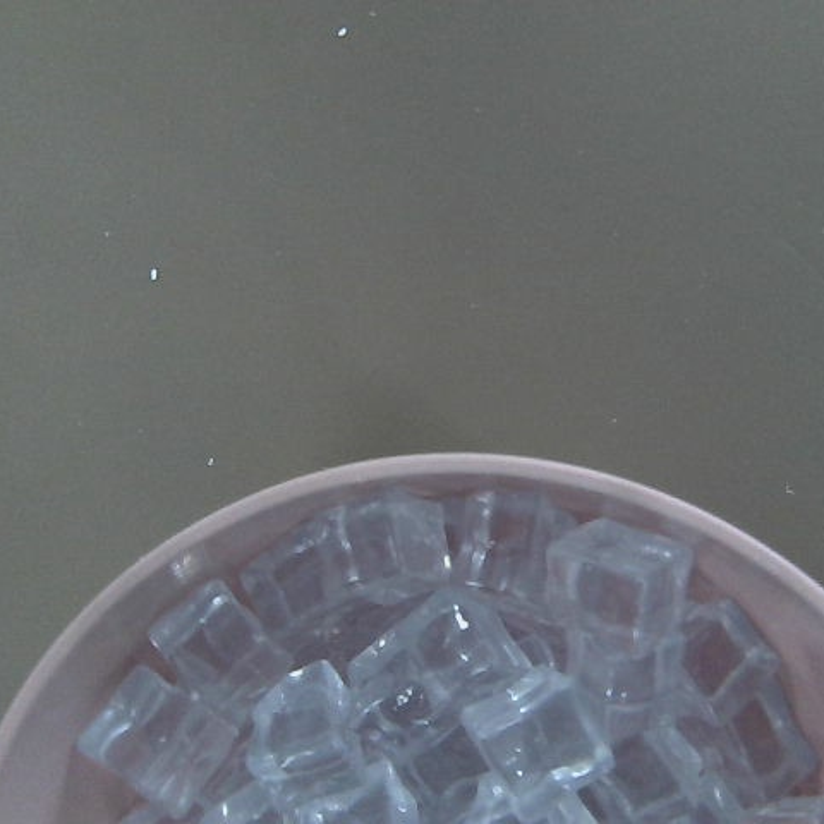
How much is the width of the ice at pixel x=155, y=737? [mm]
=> 29 mm
